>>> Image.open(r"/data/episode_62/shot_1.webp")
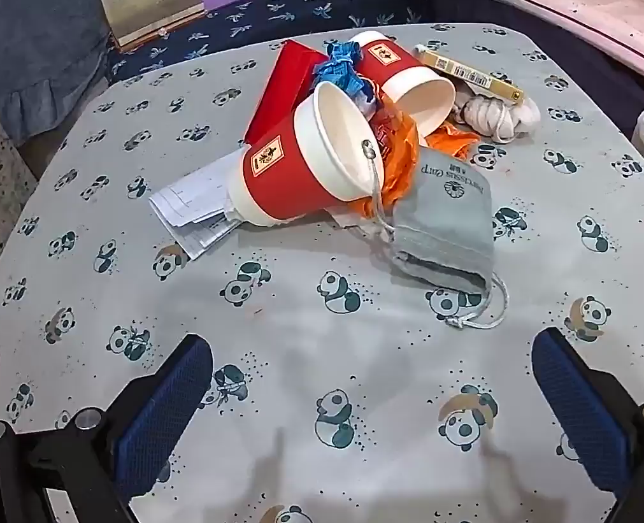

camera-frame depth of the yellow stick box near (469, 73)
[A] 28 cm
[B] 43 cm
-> A
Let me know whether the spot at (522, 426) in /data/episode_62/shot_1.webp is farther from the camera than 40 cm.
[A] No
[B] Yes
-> A
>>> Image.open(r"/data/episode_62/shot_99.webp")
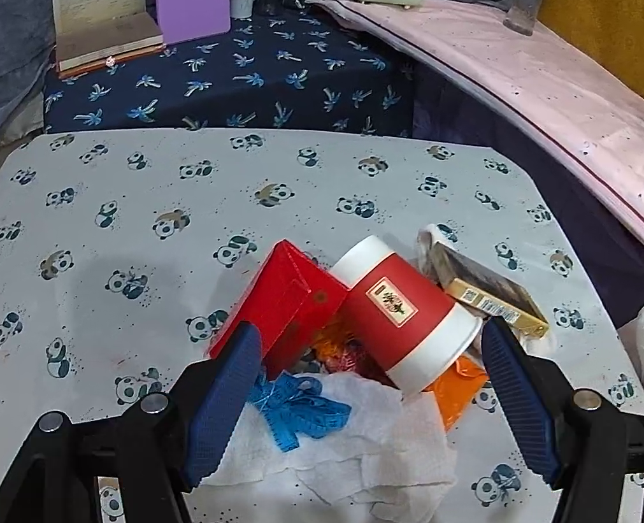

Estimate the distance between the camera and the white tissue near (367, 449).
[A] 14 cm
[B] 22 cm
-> B
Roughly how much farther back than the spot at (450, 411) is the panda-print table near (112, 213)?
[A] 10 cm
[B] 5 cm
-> A
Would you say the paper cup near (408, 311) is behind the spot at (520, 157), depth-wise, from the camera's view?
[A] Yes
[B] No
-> B
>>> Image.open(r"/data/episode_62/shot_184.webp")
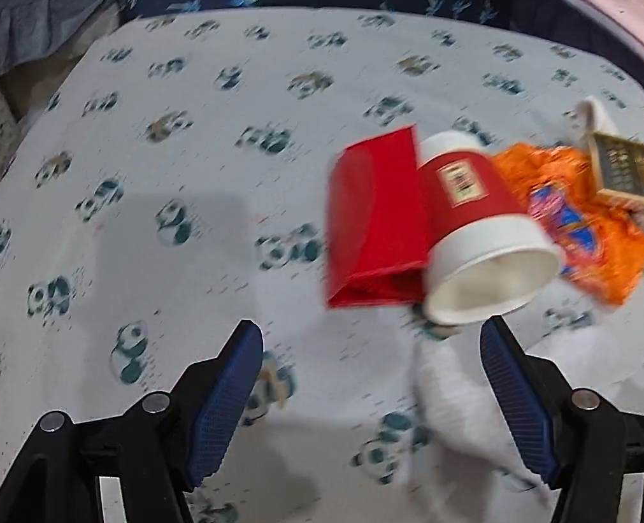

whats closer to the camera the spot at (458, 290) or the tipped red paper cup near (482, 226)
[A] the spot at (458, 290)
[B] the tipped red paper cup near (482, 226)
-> B
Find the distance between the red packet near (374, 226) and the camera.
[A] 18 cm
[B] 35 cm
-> A
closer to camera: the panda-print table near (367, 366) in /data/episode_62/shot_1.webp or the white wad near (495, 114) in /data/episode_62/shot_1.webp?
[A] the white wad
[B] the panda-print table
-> B
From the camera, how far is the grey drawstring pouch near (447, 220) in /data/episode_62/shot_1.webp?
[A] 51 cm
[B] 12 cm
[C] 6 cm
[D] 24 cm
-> D
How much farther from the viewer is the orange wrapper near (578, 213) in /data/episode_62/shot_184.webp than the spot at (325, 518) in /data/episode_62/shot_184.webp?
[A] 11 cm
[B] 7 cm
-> B
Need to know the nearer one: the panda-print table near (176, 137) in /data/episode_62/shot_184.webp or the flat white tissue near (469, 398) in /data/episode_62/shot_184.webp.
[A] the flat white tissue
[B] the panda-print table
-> A
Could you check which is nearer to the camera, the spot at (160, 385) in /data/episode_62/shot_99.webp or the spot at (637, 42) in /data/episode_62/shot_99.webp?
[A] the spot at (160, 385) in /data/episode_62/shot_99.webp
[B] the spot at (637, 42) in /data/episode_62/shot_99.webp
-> A
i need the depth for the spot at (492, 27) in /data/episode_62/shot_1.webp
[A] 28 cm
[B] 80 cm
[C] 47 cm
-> C
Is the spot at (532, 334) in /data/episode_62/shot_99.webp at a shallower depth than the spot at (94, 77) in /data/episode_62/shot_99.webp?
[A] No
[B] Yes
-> B
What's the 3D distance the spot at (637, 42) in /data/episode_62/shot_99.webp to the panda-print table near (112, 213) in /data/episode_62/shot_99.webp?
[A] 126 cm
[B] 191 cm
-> A
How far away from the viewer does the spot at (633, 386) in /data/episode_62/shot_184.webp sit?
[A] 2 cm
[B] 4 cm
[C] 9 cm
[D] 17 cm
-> D
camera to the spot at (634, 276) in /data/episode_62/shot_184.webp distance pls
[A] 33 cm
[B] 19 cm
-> B
